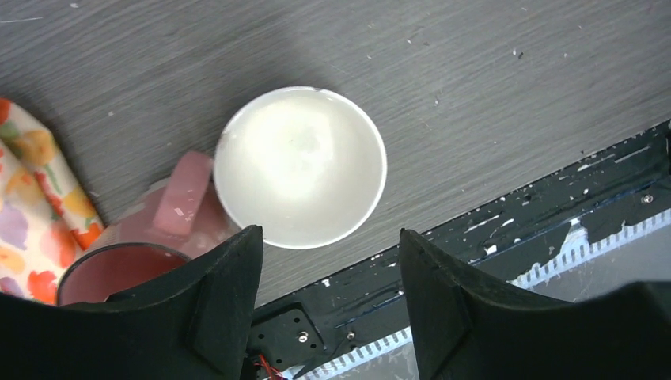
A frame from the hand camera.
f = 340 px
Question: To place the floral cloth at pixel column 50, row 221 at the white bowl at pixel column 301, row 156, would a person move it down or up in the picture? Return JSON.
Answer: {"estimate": "up"}

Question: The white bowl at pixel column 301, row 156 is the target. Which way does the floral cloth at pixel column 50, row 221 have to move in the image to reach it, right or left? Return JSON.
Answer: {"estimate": "right"}

